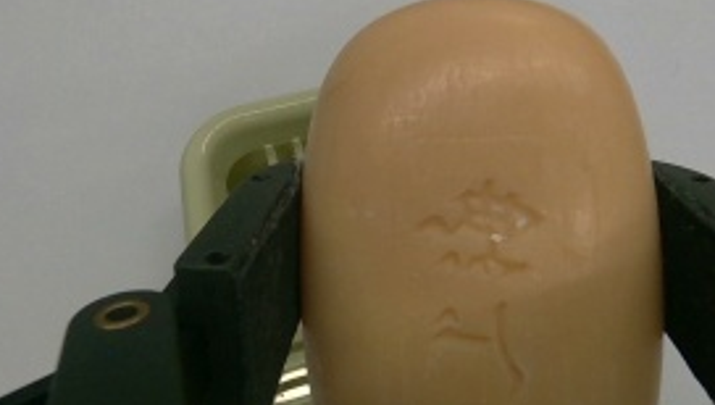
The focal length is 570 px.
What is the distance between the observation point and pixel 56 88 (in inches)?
8.71

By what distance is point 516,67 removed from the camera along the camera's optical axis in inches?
3.04

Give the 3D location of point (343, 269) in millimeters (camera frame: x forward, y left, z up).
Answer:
(80, 2, -9)

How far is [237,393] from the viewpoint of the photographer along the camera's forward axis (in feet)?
0.239

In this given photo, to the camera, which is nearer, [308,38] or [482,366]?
[482,366]

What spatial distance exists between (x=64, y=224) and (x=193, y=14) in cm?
9.5

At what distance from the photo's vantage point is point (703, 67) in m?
0.208

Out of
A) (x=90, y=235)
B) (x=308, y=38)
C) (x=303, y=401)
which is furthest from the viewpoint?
(x=308, y=38)

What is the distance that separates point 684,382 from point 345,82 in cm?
14.4

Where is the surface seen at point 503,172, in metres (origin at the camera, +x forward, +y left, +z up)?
(0.075, -0.020, 0.004)

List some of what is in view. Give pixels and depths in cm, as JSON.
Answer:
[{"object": "pale cream soap dish", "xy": [237, 153], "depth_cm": 17.7}]

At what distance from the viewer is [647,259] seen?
78 millimetres

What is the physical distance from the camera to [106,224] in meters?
0.196

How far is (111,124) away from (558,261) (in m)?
0.184

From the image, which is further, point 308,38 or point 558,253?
point 308,38

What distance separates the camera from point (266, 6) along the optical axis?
233 mm

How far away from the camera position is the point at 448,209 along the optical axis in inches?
2.98

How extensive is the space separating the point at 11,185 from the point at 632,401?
0.669 ft
